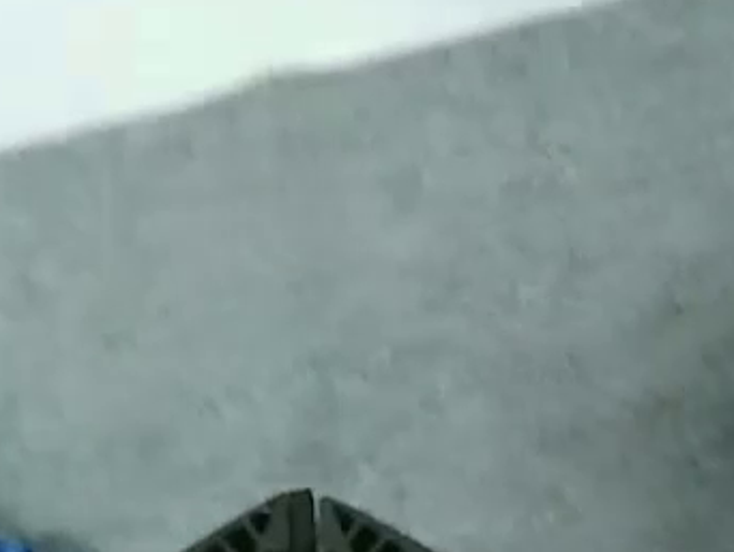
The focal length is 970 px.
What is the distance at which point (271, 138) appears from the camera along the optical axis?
0.492m

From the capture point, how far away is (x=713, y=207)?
41.4 cm

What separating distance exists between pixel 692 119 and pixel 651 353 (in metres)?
0.117

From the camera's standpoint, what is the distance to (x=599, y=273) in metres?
0.410

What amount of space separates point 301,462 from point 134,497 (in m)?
0.074

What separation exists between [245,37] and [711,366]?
0.278 meters

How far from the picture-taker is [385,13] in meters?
0.493

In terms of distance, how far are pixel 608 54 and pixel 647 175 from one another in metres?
0.072

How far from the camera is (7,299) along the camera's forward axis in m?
0.478

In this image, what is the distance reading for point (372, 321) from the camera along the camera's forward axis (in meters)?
0.424

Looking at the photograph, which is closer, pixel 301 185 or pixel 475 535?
pixel 475 535

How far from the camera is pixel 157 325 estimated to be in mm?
449

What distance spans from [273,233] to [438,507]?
0.520ft

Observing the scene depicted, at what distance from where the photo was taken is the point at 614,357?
0.389 metres

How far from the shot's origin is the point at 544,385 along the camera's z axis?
1.279 feet

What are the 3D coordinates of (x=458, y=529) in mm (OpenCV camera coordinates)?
(35, 98, 368)

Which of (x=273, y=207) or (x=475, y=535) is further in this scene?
(x=273, y=207)

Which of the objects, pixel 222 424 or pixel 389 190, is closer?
pixel 222 424

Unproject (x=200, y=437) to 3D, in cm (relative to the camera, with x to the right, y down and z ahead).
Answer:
(-7.2, 6.9, 41.3)

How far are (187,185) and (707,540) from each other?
292 millimetres

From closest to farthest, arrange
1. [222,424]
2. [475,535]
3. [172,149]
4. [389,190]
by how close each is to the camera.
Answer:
1. [475,535]
2. [222,424]
3. [389,190]
4. [172,149]

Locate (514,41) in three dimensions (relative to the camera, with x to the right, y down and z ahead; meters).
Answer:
(0.072, -0.114, 0.487)

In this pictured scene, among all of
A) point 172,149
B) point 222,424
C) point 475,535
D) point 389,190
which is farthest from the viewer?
point 172,149
